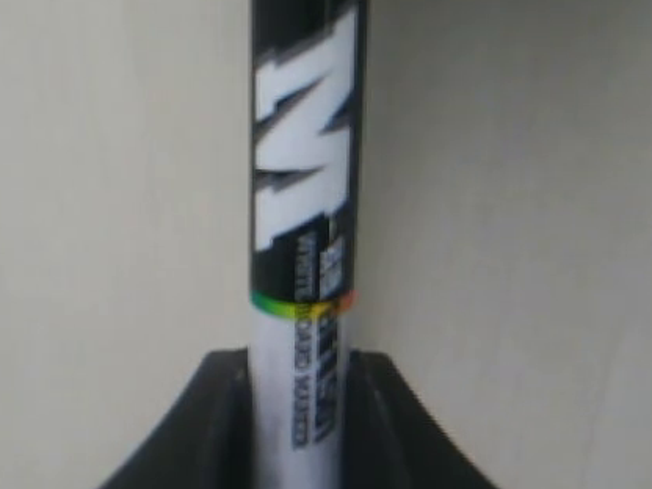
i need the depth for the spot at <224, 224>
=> ~0.143 m
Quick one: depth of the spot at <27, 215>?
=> ~0.158 m
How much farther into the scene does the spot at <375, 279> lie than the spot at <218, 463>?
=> ~0.052 m
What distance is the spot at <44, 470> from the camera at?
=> ~0.190 m
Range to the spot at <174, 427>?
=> ~0.092 m
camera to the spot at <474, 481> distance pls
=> ~0.084 m
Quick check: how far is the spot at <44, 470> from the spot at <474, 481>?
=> ~0.139 m
